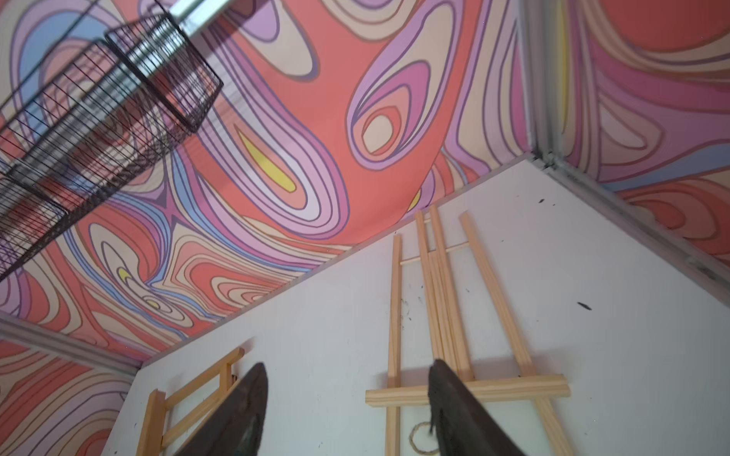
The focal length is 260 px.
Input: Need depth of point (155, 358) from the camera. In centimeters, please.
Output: 74.2 centimeters
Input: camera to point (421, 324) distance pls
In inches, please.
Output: 16.5 inches
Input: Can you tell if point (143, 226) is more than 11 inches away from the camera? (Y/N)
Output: Y
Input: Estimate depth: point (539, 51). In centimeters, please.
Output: 40.9 centimeters
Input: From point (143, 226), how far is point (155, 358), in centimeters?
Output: 46.8 centimeters
